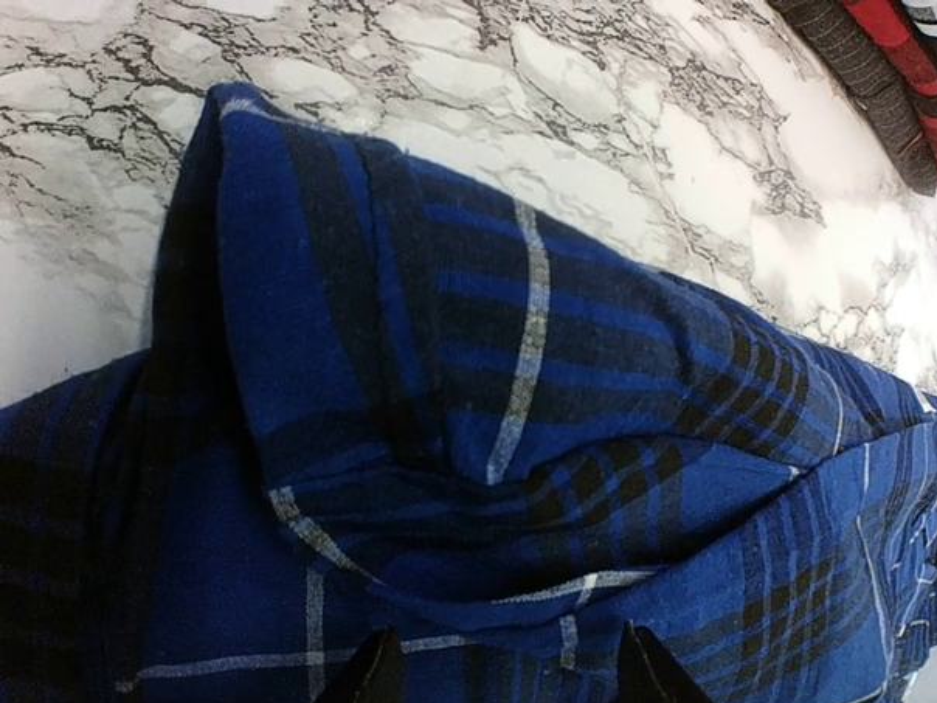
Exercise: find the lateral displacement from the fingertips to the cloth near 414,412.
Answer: Left: 0.5 in
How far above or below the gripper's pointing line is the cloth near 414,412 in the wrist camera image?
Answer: Up: 2.1 in
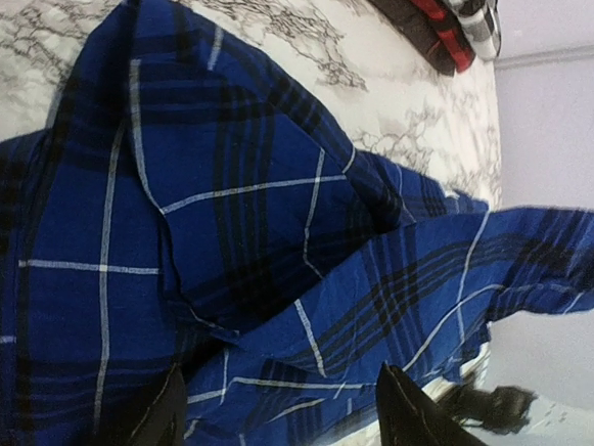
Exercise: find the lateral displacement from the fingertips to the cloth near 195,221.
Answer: Left: 1.7 in
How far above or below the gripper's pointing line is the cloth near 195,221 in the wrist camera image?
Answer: Up: 0.3 in
